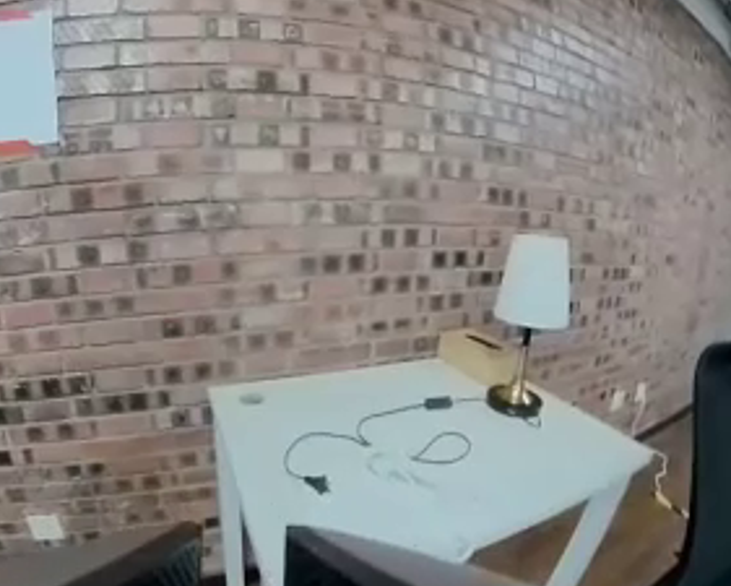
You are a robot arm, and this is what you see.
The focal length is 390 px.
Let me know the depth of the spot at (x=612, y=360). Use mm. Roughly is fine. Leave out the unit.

1705

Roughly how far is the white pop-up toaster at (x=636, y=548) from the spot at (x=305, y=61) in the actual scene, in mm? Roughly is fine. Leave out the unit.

white pop-up toaster not found

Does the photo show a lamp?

yes

